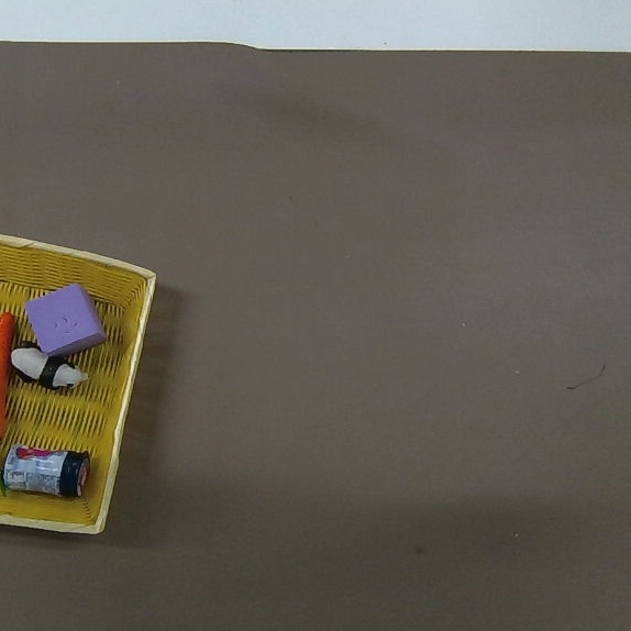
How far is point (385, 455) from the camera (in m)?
0.862
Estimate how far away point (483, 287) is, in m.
0.890
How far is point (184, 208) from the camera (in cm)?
89.8
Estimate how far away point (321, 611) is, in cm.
84.3
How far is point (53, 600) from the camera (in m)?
0.839
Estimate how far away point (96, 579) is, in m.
0.845
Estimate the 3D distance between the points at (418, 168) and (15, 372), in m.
0.527
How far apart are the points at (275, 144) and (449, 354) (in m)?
0.329
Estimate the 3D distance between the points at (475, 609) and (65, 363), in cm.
53.4
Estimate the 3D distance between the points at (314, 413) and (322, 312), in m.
0.119
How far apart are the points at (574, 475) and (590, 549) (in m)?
0.083
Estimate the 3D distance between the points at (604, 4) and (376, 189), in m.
0.377
